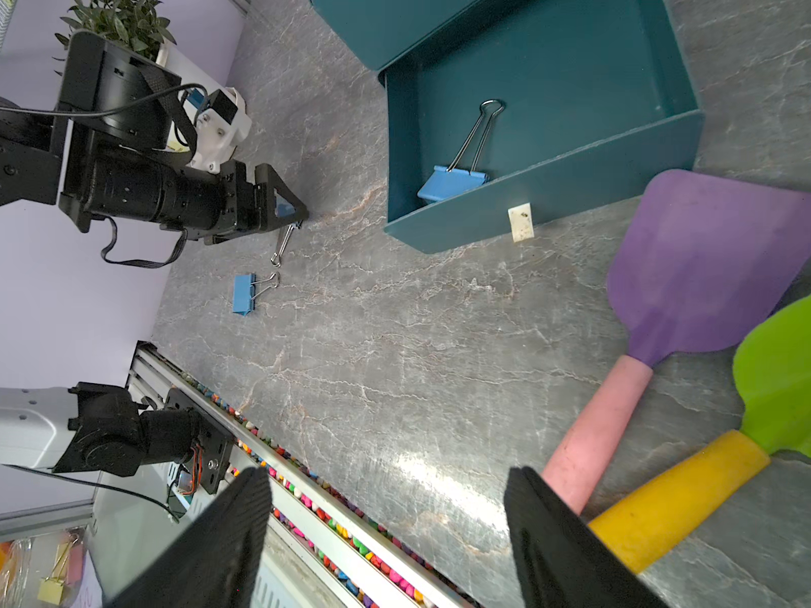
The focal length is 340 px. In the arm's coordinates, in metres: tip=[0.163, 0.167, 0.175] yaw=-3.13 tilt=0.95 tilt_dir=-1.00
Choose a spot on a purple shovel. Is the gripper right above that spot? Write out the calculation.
Purple shovel: at (717, 263)
Spot straight below the gripper: (536, 445)
Offset right in the picture ≈ 0.104 m
Offset up in the picture ≈ 0.090 m
Picture right, in the arm's axes = (cos(yaw), sin(yaw)) = (cos(-3.13), sin(-3.13)) = (-1.000, -0.012)
Picture up, in the arm's axes = (-sin(yaw), cos(yaw)) = (0.012, -1.000)
Move = offset right · picture right + offset up · picture up = 0.104 · (-1.000, -0.012) + 0.090 · (0.012, -1.000) = (-0.103, -0.091) m
Target = tip + move = (0.163, 0.167) + (-0.103, -0.091) = (0.060, 0.076) m
Distance to move = √((-0.103)² + (-0.091)²) = 0.137 m
Lined up (within 0.02 m)? 0.137 ≥ 0.02, so no
